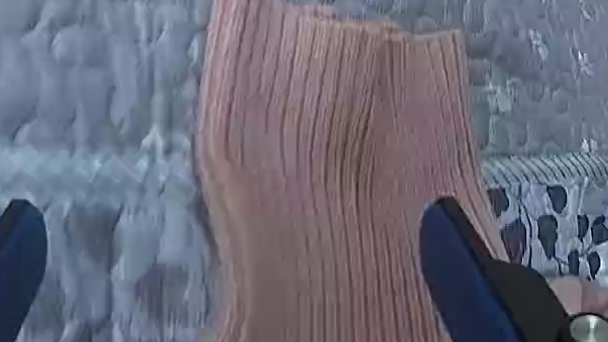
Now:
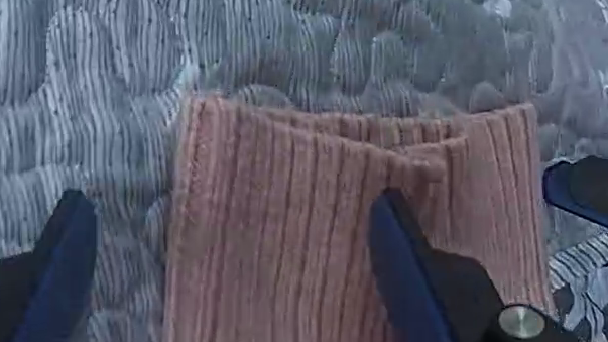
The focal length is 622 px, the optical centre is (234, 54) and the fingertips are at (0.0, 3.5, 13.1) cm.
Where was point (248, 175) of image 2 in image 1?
[254, 23]
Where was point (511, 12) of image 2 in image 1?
out of view
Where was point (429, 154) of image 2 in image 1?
[376, 41]
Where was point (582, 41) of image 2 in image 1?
[517, 9]
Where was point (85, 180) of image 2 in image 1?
[158, 13]
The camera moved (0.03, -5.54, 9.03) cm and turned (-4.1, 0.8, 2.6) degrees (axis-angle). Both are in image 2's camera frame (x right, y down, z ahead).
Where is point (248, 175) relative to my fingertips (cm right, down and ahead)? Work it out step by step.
Same point in image 1: (254, 23)
Lens distortion: small
Without the rotation = (254, 23) rotated by (4.1, -0.8, -2.6) degrees = (243, -23)
Parallax in y = -23 - 175 = -198 px
Pixels from centre = -23 - 54 = -77 px
Depth = (focal length * move down - pixels from centre * move ahead) / parallax = (622 * (-5.54) - (-77) * 9.03) / (-198) = (-3445.88 - (-695.31)) / (-198) = -2750.57 / (-198) = 13.9 cm
Right of the camera = (x - centre x) * depth / focal length = (248 - 234) * 13.9 / 622 = 0.3 cm
Down from the camera = (y - centre y) * depth / focal length = (175 - 54) * 13.9 / 622 = 2.7 cm
From the fingertips = (right, down, depth) - fingertips = (0.3, 2.7, 13.9) - (0.0, 3.5, 13.1) = (0.3, -0.8, 0.8) cm
Would the fingertips close on that exact spot? maybe
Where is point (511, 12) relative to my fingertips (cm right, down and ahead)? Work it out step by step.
Same point in image 1: out of view, so can't triangulate
Depth ~ 22.8 cm
Right of the camera ~ 10.9 cm
Down from the camera ~ -1.7 cm
From the fingertips = (right, down, depth) - fingertips = (10.9, -1.7, 22.8) - (0.0, 3.5, 13.1) = (10.9, -5.2, 9.7) cm
Would the fingertips close on that exact spot? no
